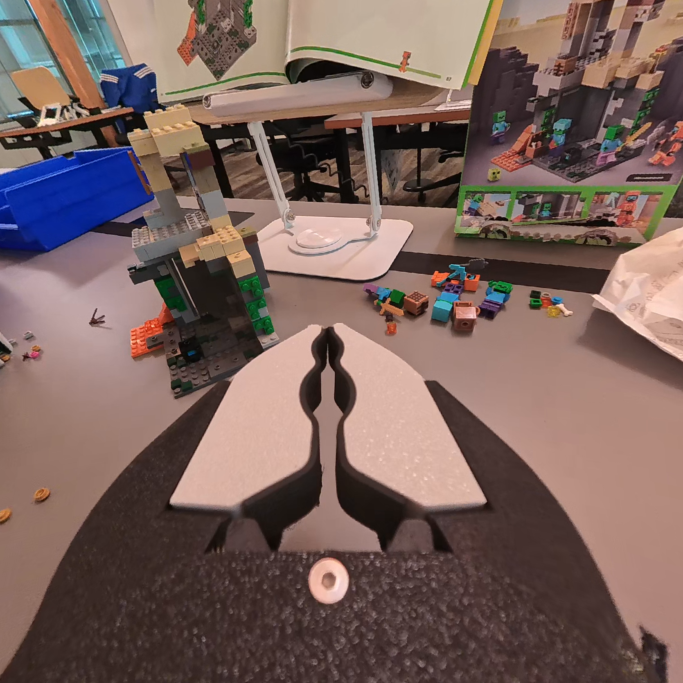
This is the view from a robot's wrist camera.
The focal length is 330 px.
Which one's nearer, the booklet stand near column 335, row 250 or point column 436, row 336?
Point column 436, row 336.
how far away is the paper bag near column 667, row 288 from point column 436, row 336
Approx. 15.9 centimeters.
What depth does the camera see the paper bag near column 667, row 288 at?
Approx. 24.6 centimeters.
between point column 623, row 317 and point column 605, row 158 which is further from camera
Point column 605, row 158.
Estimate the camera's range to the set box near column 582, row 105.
Approx. 31.6 centimeters.
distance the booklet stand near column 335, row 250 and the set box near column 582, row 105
Approx. 27.1 centimeters.
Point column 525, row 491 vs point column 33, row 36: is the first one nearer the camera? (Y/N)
Y.
